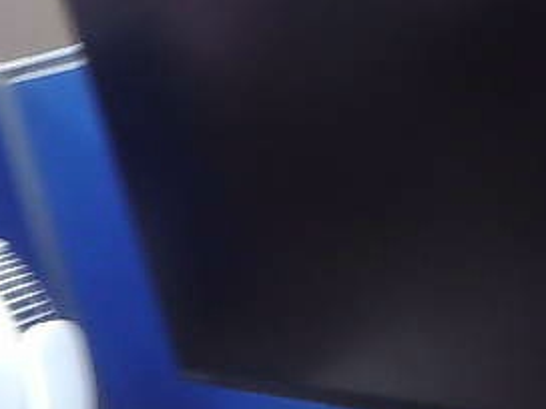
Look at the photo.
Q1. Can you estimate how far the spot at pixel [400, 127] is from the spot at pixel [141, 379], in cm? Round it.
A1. roughly 61 centimeters

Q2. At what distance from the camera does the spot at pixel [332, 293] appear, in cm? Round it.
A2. Looks like 55 centimeters.

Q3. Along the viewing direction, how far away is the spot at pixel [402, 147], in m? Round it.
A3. Roughly 0.48 meters.

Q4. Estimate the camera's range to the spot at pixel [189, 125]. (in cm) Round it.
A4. Its depth is about 59 centimeters.

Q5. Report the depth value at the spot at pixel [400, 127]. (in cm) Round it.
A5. About 48 centimeters from the camera.

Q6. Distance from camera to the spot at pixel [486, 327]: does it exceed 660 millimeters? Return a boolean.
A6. False

